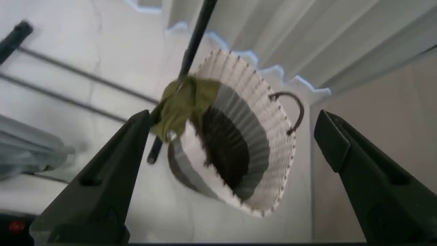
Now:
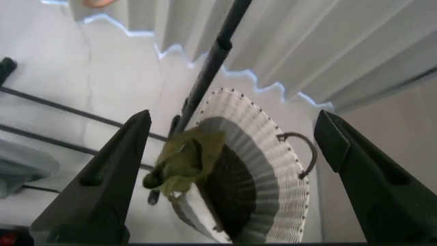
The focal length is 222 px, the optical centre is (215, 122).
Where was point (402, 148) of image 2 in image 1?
[390, 124]
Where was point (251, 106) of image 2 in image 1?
[246, 68]
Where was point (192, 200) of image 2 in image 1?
[187, 144]
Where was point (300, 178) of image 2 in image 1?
[288, 135]
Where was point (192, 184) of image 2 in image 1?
[187, 122]
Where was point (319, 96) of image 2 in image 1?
[317, 81]
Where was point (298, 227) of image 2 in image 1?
[283, 175]
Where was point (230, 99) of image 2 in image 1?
[227, 62]
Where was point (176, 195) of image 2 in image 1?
[172, 137]
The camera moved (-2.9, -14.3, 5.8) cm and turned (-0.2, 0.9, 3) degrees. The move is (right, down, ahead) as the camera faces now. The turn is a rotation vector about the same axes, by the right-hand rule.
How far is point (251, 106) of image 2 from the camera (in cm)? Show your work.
In image 1: (246, 68)
Lens distortion: small
Without the rotation = (246, 68) rotated by (0.2, -0.9, -3) degrees = (240, 66)
Parallax in y = 66 - 106 = -40 px
Pixels from centre = 66 - 122 = -56 px
Depth = (focal length × move down - pixels from centre × move ahead) / parallax = (222 × (-14.3) - (-56) × 5.8) / (-40) = (-3174.6 - (-324.8)) / (-40) = -2849.8 / (-40) = 71.2 cm
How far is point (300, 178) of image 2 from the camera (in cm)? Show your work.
In image 1: (288, 135)
Lens distortion: small
Without the rotation = (288, 135) rotated by (0.2, -0.9, -3) degrees = (285, 130)
Parallax in y = 130 - 178 = -48 px
Pixels from centre = 130 - 122 = 8 px
Depth = (focal length × move down - pixels from centre × move ahead) / parallax = (222 × (-14.3) - 8 × 5.8) / (-48) = (-3174.6 - 46.4) / (-48) = -3221 / (-48) = 67.1 cm
